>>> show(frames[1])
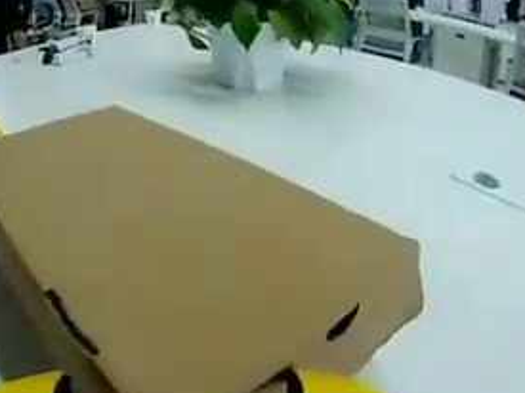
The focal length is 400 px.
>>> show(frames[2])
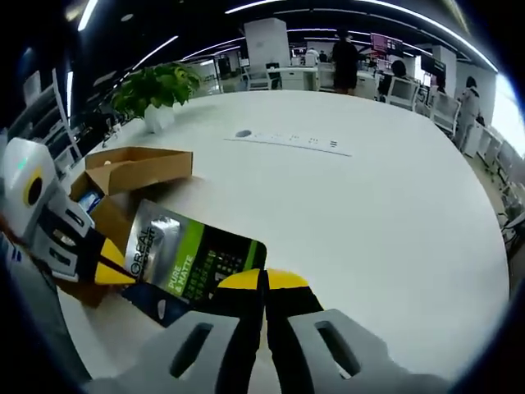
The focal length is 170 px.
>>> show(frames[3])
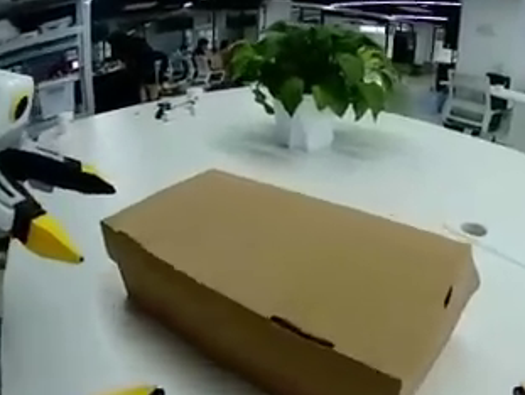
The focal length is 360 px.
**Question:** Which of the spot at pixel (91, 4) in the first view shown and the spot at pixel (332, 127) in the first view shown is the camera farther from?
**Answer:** The spot at pixel (91, 4) in the first view shown.

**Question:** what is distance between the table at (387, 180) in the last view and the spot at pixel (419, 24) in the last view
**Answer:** About 239.3 inches.

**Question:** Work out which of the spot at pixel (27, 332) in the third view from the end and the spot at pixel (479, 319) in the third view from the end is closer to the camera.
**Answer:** The spot at pixel (27, 332) in the third view from the end.

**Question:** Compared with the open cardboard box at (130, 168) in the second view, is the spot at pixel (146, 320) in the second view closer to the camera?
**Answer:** Yes.

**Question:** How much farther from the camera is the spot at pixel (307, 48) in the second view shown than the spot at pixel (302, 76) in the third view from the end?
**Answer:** 118.5 inches.

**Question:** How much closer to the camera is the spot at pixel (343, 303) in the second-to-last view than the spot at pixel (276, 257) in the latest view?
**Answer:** 4.9 inches.

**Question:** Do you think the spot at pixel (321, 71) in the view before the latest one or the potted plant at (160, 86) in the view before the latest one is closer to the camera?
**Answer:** The potted plant at (160, 86) in the view before the latest one.

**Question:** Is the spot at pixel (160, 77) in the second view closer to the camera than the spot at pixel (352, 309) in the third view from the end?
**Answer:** No.

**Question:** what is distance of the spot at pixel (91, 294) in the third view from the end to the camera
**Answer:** About 5.2 inches.

